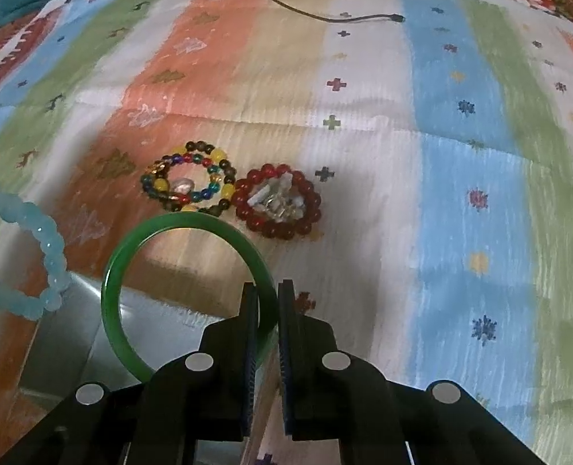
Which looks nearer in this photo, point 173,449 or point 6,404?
point 173,449

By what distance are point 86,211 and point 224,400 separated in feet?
0.878

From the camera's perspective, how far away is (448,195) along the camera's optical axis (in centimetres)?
27.9

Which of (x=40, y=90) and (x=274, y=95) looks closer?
(x=274, y=95)

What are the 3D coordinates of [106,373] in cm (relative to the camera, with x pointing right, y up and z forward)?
(-12.6, -10.2, 21.3)

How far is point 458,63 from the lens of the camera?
1.191ft

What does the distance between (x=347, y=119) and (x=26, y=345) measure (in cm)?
34.9

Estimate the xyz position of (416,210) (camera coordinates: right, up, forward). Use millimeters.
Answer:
(107, 17, 274)

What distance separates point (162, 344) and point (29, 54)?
55.8 cm

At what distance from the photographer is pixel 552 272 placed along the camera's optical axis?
0.246 metres

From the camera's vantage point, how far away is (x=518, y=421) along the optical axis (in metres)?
0.191

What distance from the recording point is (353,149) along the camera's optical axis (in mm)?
303

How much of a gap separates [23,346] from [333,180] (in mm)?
296

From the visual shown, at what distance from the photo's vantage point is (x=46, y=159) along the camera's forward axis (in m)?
0.309

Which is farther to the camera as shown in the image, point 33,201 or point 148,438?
point 33,201

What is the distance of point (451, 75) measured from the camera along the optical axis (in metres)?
0.351

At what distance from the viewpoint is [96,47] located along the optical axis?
40.2 cm

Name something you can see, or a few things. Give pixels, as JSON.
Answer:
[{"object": "stiff green bangle", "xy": [133, 244]}, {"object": "pale blue bracelet", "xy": [11, 260]}]
